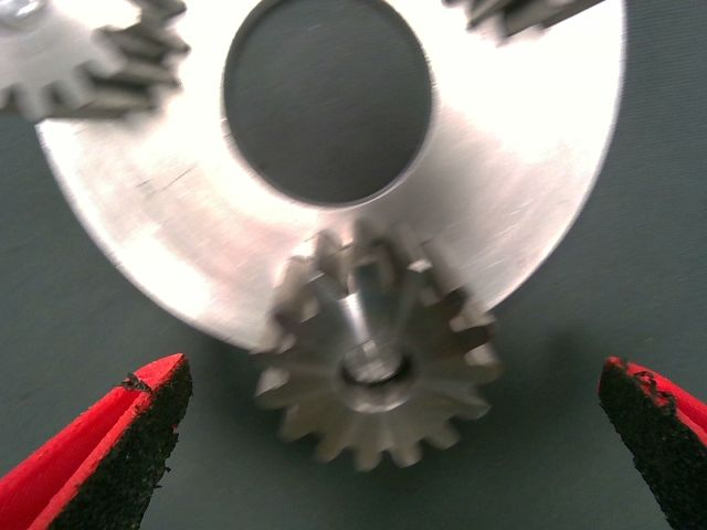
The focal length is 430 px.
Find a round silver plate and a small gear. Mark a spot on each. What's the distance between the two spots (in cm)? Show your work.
Round silver plate: at (160, 184), depth ≈ 9.9 cm
Small gear: at (373, 353), depth ≈ 8.9 cm
Gap across the image ≈ 6.2 cm
Depth gap = 9.9 − 8.9 = 1.0 cm
Distance = √(gap across the image² + depth gap²) = √(6.2² + 1.0²) = 6.3 cm
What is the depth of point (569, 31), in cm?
8.9
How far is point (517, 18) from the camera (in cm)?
8.5
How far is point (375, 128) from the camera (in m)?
0.101
